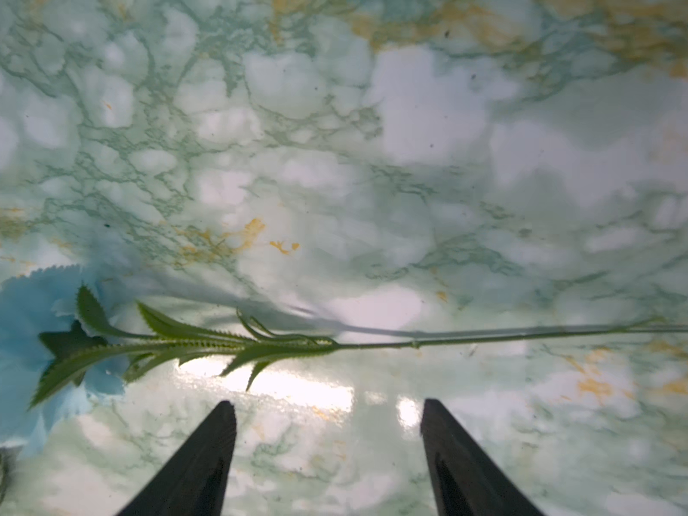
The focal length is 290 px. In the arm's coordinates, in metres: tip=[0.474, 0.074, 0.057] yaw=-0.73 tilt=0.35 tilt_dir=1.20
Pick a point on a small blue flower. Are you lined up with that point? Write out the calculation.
Small blue flower: at (3, 358)
Spot straight below the gripper: (333, 353)
Gap right in the image ≈ -0.129 m
Gap up in the image ≈ 0.008 m
Image right, in the arm's axes = (cos(yaw), sin(yaw)) = (cos(-0.73), sin(-0.73)) = (0.745, -0.667)
Image up, in the arm's axes = (-sin(yaw), cos(yaw)) = (0.667, 0.745)
Move = gap right · image right + gap up · image up = -0.129 · (0.745, -0.667) + 0.008 · (0.667, 0.745) = (-0.091, 0.092) m
Target = tip + move = (0.474, 0.074) + (-0.091, 0.092) = (0.383, 0.166) m
Length of the move = √((-0.091)² + 0.092²) = 0.129 m
Lined up (within 0.02 m)? 0.129 ≥ 0.02, so no
